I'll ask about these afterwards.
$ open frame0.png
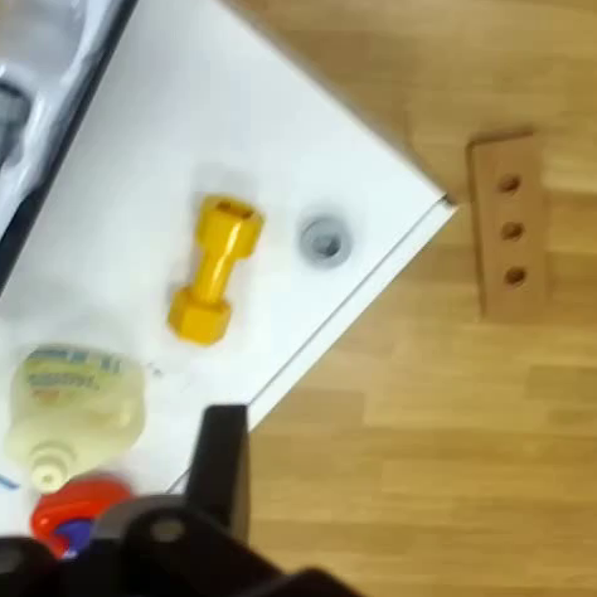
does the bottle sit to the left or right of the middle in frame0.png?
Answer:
Left
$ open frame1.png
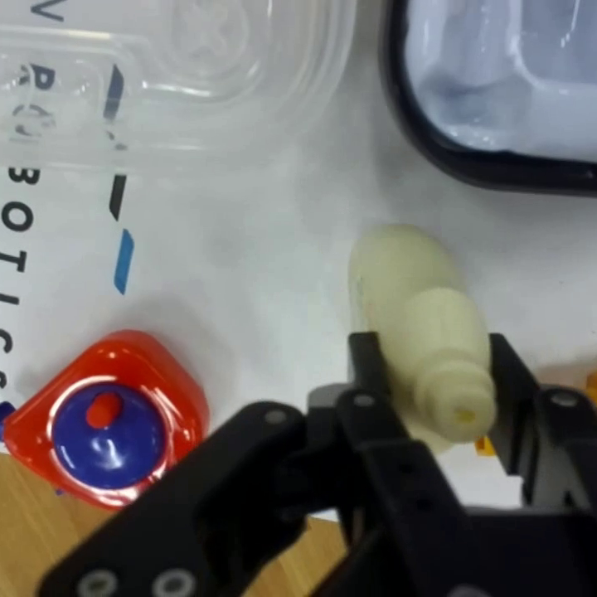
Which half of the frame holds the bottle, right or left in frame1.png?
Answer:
Right
